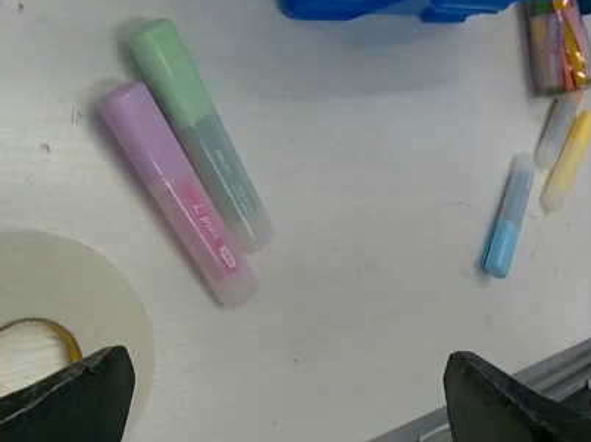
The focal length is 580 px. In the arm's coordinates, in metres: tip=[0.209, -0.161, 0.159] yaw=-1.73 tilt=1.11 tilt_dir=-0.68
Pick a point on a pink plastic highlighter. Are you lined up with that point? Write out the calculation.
Pink plastic highlighter: pixel (172, 196)
Going straight down, the gripper lands at: (74, 337)
Error right in the picture ~ 0.041 m
Error up in the picture ~ 0.064 m
Picture right, in the arm's axes = (cos(yaw), sin(yaw)) = (cos(-1.73), sin(-1.73)) = (-0.159, -0.987)
Picture up, in the arm's axes = (-sin(yaw), cos(yaw)) = (0.987, -0.159)
Move = error right * picture right + error up * picture up = 0.041 * (-0.159, -0.987) + 0.064 * (0.987, -0.159) = (0.057, -0.051) m
Goal = tip + move = (0.209, -0.161) + (0.057, -0.051) = (0.266, -0.212) m
Distance to move = sqrt(0.057**2 + (-0.051)**2) = 0.076 m
Lined up (within 0.02 m)? 0.076 >= 0.02, so no
